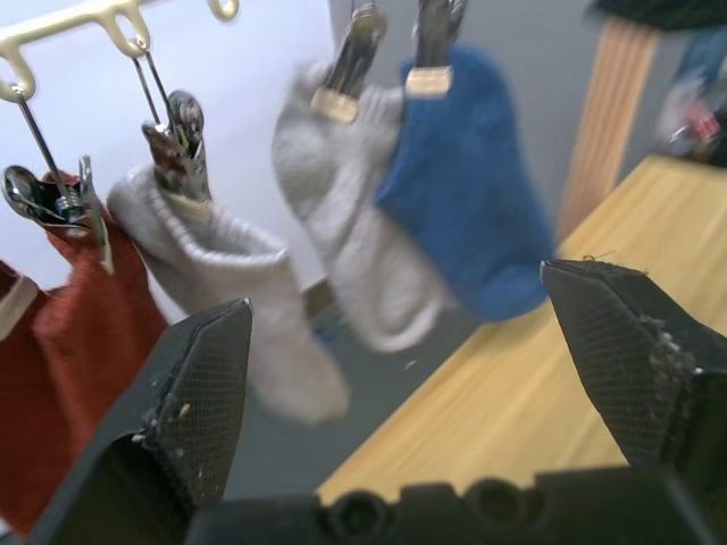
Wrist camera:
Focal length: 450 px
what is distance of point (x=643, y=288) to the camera Roughly 79 millimeters
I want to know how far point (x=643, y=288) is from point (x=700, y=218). Roughly 519 millimeters
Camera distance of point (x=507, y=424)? Roughly 313 millimeters
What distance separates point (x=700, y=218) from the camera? Roughly 484 millimeters
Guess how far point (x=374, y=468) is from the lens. Roughly 291 millimeters
